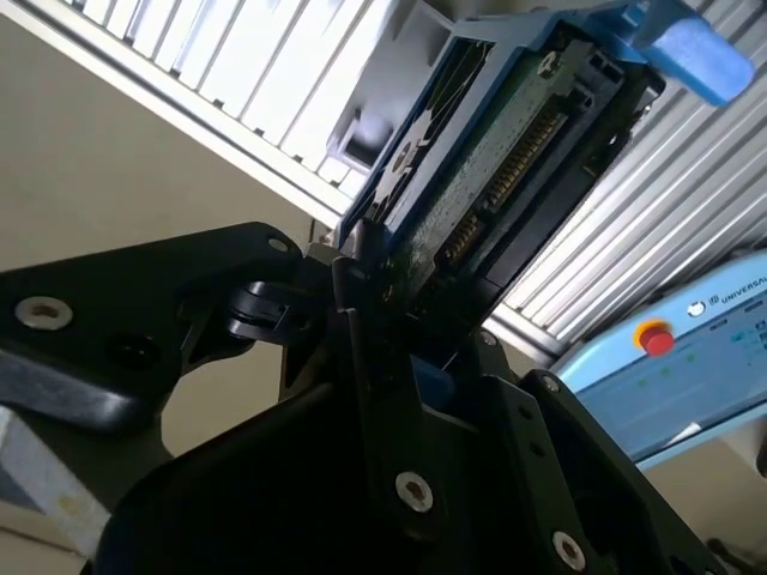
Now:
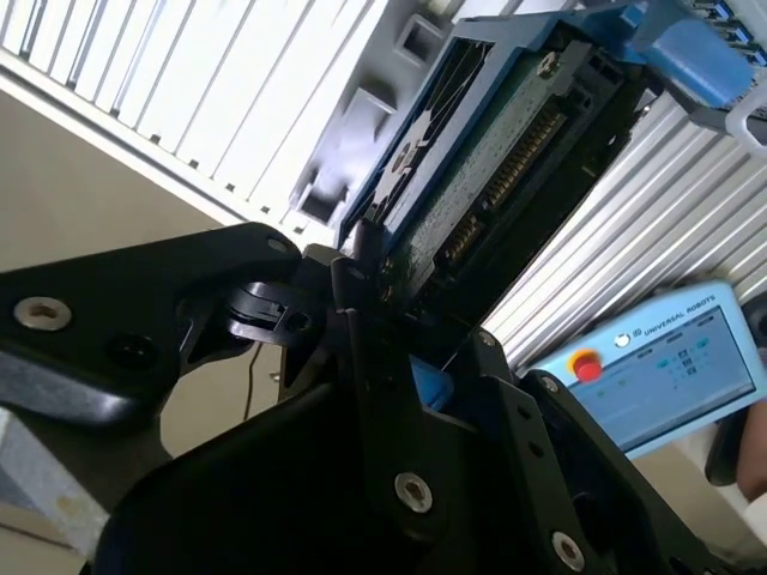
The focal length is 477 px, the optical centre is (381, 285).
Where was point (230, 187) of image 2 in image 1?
[259, 132]
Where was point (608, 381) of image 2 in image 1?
[676, 356]
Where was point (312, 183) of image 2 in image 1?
[355, 124]
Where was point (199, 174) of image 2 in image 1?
[224, 115]
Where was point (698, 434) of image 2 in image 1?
[747, 423]
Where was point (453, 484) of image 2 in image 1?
on the gripper
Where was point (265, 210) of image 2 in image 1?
[298, 159]
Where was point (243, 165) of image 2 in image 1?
[275, 106]
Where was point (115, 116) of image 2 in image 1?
[129, 47]
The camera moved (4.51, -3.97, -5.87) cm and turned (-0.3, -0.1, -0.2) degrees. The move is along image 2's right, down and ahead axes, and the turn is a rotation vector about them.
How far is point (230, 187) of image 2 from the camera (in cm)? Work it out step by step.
Same point in image 1: (259, 132)
Lens distortion: small
Without the rotation = (259, 132) rotated by (0.3, 0.1, 0.2) degrees = (260, 129)
Disparity in y = 129 - 187 = -58 px
Pixels from centre = 129 - 285 = -156 px
Depth = (focal length · move down - pixels from centre · move ahead) / disparity = (477 · (-3.97) - (-156) · (-5.87)) / (-58) = (-1893.69 - 915.72) / (-58) = -2809.41 / (-58) = 48.4 cm
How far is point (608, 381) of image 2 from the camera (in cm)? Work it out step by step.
Same point in image 1: (676, 356)
Lens distortion: small
Without the rotation = (676, 356) rotated by (0.3, 0.1, 0.2) degrees = (677, 355)
Disparity in x = 677 - 608 = 69 px
Pixels from centre = 677 - 381 = 296 px
Depth = (focal length · move right - pixels from centre · move ahead) / disparity = (477 · 4.51 - 296 · (-5.87)) / 69 = (2151.27 - (-1737.52)) / 69 = 3888.79 / 69 = 56.4 cm
